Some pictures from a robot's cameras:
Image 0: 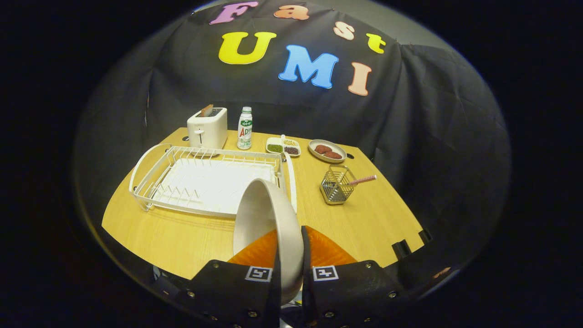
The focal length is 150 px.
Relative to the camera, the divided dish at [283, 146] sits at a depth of 25.6 in.
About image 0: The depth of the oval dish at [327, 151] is 27.3 in.
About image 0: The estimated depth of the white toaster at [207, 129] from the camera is 16.6 in.
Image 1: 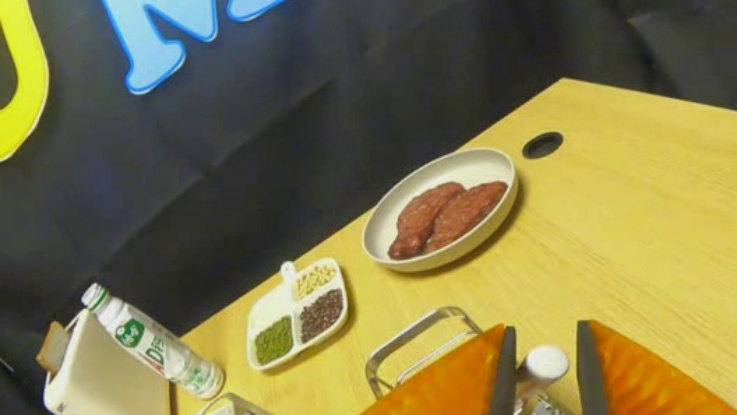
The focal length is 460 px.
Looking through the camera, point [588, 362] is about 4.3 in away.
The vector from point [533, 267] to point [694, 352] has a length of 6.5 in.
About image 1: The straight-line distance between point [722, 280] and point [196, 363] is 20.8 in.
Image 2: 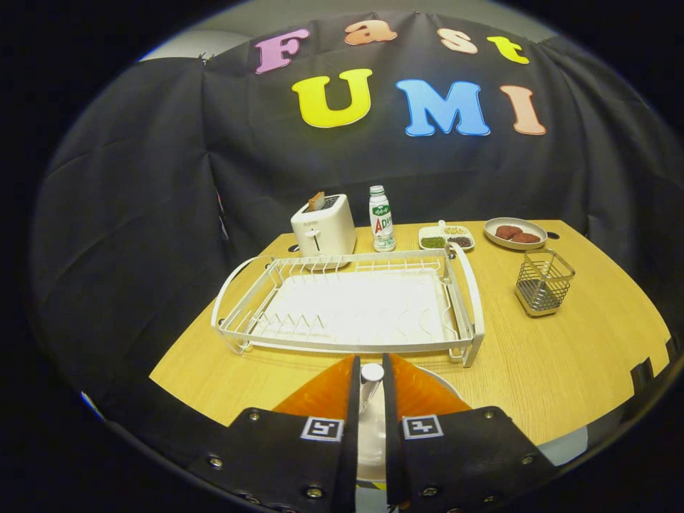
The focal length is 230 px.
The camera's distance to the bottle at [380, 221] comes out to 22.7 in.
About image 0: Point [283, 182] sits 15.1 in from the camera.
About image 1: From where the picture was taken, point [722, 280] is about 8.7 in away.
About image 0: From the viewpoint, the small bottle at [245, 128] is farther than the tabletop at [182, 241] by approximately 12.0 in.
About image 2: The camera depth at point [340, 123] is 29.7 in.
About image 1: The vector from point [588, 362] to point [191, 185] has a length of 28.3 in.
